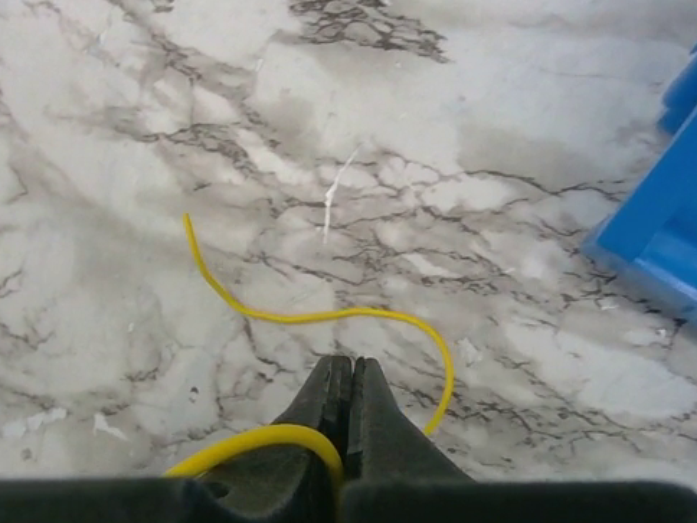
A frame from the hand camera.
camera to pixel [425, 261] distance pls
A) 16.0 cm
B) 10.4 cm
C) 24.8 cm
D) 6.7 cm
C)
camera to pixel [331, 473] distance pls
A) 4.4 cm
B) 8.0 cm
B)
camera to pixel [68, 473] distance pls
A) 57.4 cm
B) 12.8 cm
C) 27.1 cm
C)
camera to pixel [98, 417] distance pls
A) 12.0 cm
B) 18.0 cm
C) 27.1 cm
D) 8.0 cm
C)
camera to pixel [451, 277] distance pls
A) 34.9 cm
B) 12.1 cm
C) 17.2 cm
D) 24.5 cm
D)
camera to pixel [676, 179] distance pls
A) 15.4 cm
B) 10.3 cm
A)
